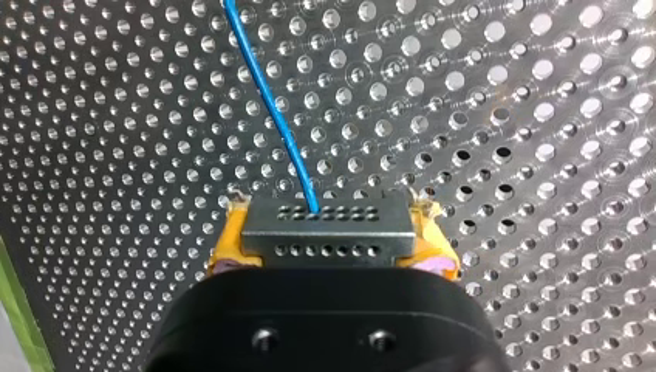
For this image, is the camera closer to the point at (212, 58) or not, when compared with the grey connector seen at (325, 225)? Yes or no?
No

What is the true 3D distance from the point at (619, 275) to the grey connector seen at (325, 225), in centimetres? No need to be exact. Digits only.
20

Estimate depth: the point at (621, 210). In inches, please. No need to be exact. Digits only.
9

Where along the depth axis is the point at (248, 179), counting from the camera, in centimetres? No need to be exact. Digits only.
31

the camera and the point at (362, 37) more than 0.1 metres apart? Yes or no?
Yes

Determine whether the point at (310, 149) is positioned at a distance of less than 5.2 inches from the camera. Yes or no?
No

